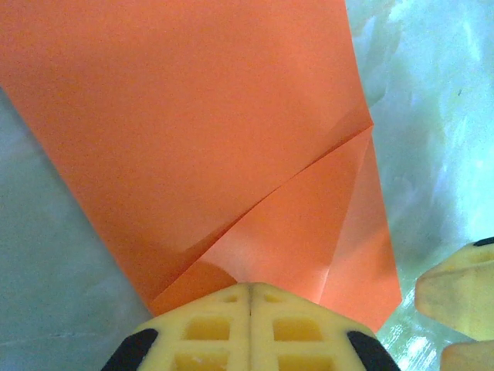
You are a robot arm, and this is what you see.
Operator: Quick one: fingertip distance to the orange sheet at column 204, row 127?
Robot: Roughly 49 mm.
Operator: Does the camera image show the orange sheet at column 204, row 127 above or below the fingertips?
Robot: Above.
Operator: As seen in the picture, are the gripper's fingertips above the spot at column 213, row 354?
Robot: Yes.
